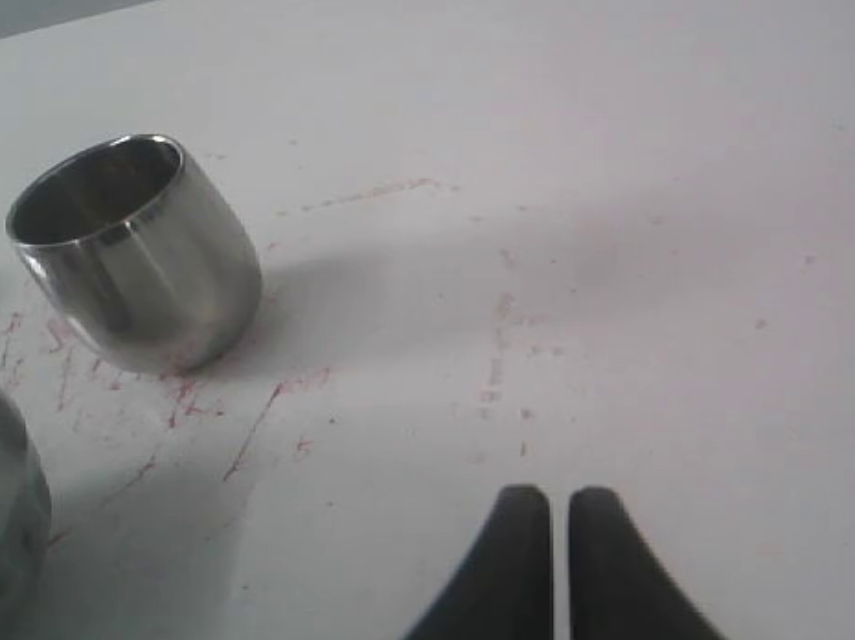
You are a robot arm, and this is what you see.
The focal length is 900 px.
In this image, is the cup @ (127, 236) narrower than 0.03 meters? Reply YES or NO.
NO
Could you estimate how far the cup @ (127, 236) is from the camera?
approximately 32.5 centimeters
